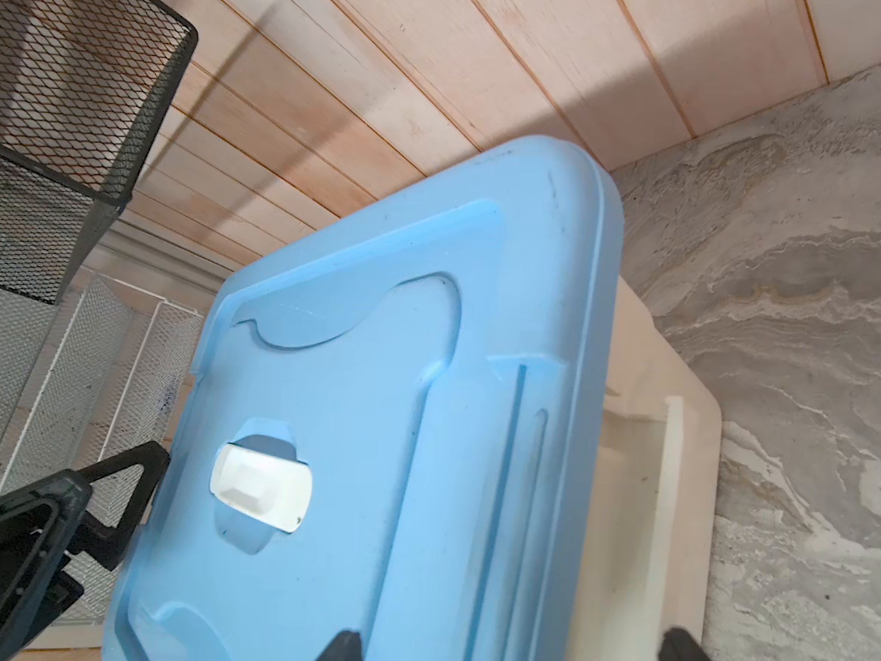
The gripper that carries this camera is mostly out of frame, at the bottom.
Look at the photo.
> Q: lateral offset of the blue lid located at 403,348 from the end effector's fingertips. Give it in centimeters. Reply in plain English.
Taken left-right from the claw, the blue lid located at 403,348 is located 3 cm left.
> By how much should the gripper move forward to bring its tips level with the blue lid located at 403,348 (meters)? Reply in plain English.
The approach depth from the fingertips to the blue lid located at 403,348 is about 0.09 m.
